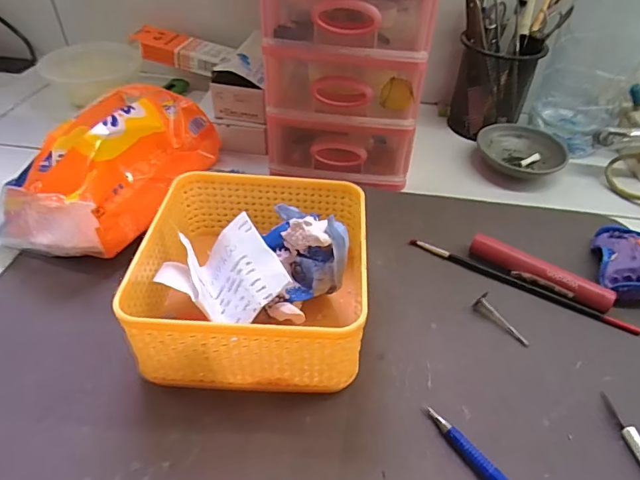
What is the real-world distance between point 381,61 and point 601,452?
30.0 centimetres

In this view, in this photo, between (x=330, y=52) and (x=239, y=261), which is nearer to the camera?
(x=239, y=261)

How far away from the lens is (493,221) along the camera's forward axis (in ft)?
1.31

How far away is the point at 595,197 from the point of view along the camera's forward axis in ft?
1.50

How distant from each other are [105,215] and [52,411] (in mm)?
129

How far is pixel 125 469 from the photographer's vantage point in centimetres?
23.9

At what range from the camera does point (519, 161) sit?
17.64 inches

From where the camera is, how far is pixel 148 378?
265 mm

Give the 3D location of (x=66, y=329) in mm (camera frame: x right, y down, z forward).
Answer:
(-158, 56, 297)

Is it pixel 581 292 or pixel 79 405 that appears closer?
pixel 79 405

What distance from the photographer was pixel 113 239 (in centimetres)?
32.8

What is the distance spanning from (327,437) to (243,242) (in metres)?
0.13

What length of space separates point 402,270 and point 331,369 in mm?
119

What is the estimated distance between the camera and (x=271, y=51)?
0.36 meters

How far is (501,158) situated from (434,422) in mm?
312

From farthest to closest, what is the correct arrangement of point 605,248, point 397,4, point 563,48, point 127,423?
point 563,48, point 397,4, point 605,248, point 127,423

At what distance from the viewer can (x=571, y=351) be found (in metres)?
0.29

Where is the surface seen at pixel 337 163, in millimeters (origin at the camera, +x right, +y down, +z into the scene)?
(16, -70, 413)

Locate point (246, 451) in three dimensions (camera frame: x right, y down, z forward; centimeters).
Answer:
(-3.9, 11.2, 24.5)

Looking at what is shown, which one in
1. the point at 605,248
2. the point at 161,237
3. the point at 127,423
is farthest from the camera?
the point at 605,248

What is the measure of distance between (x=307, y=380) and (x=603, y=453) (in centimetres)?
17.1

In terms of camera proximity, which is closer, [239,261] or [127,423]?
[127,423]

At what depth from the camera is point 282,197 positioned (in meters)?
0.33
